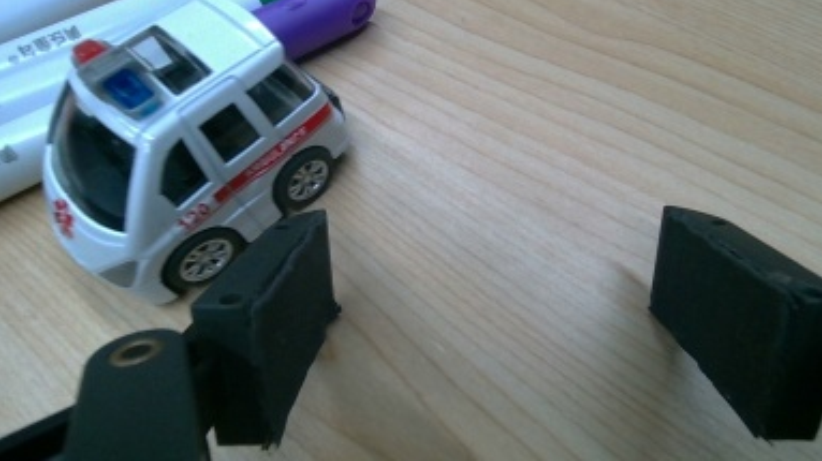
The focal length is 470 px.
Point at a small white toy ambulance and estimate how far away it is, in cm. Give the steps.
Pixel: (198, 136)
Opposite edges: (55, 233), (281, 55)
Span in pixels = sqrt((281 - 55)**2 + (233 - 55)**2) = 288 px
True span ~ 6.0 cm
Depth = focal length * true span / span in pixels = 470 * 6.0 / 288 = 9.8 cm
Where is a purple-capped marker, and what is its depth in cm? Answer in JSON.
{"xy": [325, 11], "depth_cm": 13.6}
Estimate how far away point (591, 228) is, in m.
0.115
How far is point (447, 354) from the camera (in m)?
0.100
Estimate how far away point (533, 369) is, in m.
0.098
